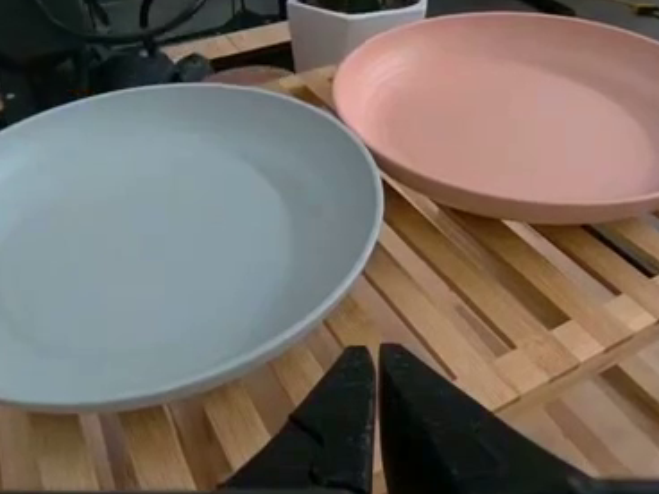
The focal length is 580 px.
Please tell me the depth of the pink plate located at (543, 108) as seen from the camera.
32cm
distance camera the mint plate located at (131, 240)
25cm
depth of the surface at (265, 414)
20cm
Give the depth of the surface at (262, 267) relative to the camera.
24cm
